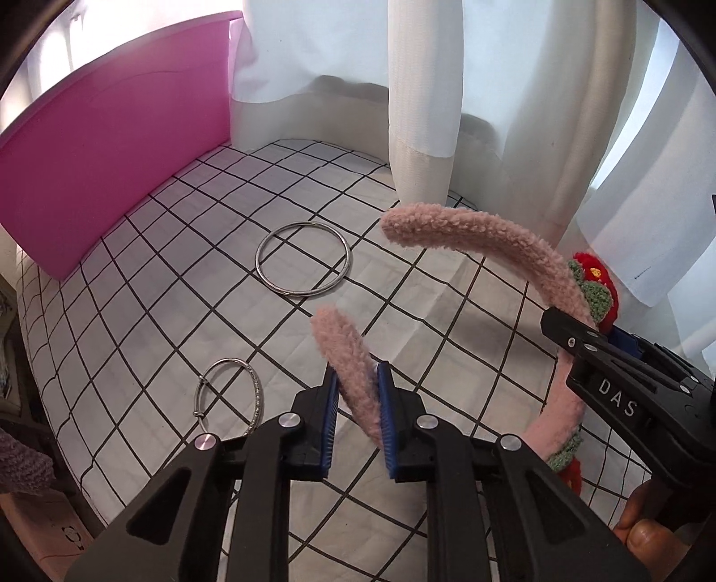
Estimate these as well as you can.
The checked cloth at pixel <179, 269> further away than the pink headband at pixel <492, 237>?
Yes.
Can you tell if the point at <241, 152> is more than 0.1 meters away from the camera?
Yes.
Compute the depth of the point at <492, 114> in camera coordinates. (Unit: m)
0.180 meters.
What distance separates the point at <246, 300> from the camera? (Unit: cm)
17.9 centimeters.
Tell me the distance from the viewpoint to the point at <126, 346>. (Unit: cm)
14.8 centimeters.
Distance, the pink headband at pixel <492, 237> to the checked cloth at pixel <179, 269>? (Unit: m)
0.222 meters.
